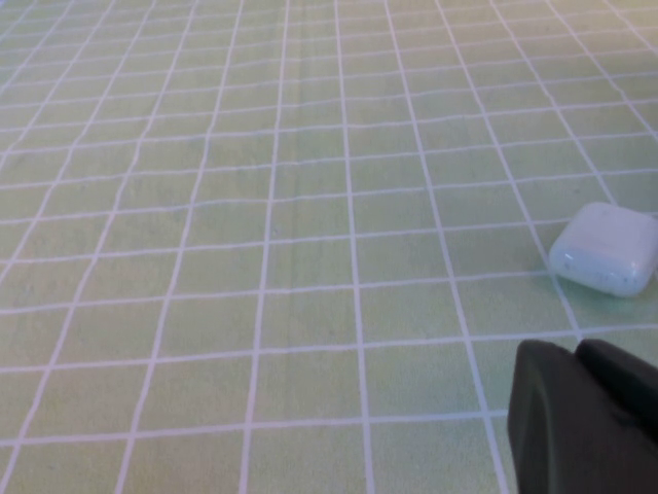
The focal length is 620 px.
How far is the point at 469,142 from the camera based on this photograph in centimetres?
40.4

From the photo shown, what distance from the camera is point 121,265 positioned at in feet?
1.129

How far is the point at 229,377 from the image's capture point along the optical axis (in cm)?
27.9

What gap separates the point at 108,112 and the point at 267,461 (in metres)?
0.337

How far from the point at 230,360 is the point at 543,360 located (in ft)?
0.669

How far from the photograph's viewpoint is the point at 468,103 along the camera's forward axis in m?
0.442

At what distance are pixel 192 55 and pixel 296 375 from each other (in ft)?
1.225

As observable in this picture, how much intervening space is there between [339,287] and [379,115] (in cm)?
17.4

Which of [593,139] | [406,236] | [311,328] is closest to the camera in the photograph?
[311,328]

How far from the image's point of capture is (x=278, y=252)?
1.117ft

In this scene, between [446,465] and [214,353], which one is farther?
[214,353]

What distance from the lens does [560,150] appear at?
0.388 metres

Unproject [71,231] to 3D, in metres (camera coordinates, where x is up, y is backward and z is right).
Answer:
(0.014, -0.372, -0.151)

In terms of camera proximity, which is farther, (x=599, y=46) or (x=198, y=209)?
(x=599, y=46)

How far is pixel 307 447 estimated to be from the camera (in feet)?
0.817

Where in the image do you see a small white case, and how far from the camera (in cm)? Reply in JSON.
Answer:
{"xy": [607, 248], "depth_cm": 28.9}

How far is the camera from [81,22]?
2.095 feet

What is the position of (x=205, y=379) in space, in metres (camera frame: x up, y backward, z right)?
(-0.056, -0.279, -0.054)
